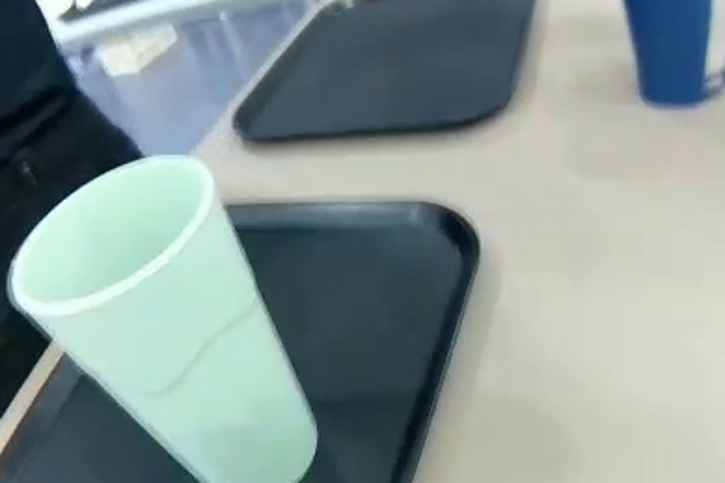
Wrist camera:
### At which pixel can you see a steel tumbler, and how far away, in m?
no steel tumbler visible

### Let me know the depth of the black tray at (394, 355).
0.374 metres

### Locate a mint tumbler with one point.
(170, 336)

